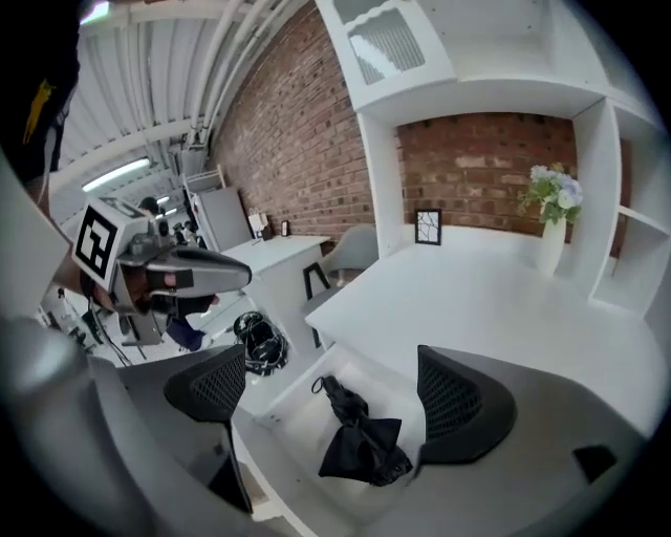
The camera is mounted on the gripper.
> what is distance of the brick wall seen at column 305, row 137 to the camera
[1] 86.8 cm
[2] 153.0 cm
[3] 49.3 cm
[4] 27.9 cm
1
> what is distance of point column 207, row 323 to the camera
[1] 117.6 cm
[2] 165.5 cm
2
> what is distance of point column 296, row 340 to the camera
[1] 54.0 cm
[2] 108.7 cm
2
